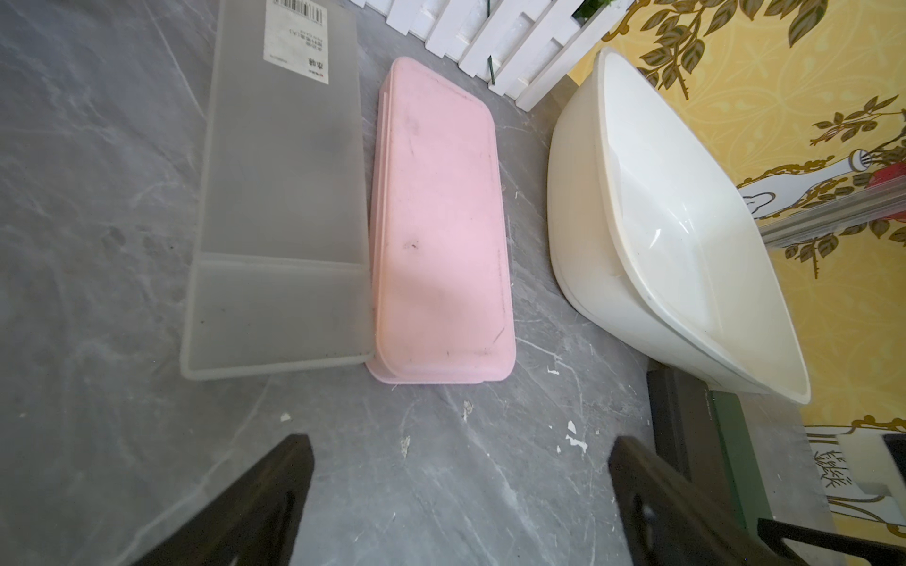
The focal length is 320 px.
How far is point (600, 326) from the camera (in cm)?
28.5
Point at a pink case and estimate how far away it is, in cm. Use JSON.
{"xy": [442, 221], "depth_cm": 19.0}
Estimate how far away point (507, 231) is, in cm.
26.7
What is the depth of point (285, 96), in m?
0.163
